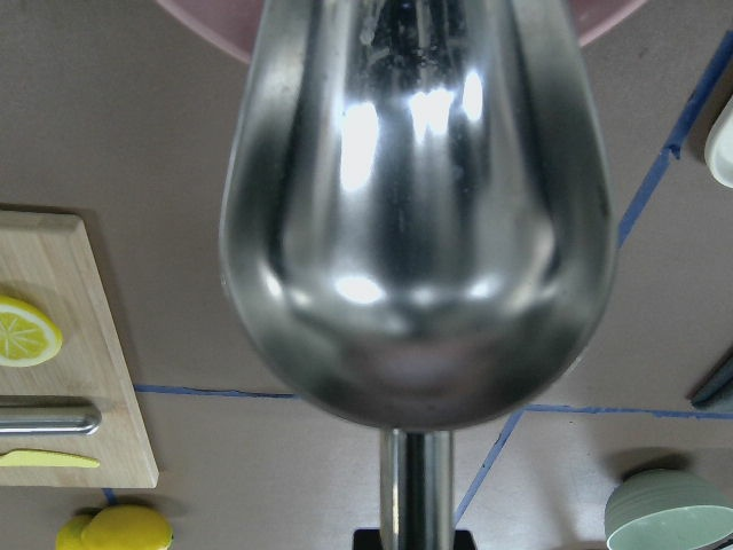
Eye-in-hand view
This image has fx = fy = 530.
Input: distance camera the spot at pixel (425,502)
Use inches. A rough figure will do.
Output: It's roughly 4 in from the lens.
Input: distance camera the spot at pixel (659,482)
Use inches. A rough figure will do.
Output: It's roughly 22 in from the lens.
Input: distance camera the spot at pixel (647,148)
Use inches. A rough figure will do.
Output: It's roughly 12 in from the lens.
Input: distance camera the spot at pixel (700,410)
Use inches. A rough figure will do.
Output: It's roughly 19 in from the lens.
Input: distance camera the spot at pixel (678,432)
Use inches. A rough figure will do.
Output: It's roughly 21 in from the lens.
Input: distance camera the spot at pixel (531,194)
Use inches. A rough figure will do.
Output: It's roughly 4 in from the lens.
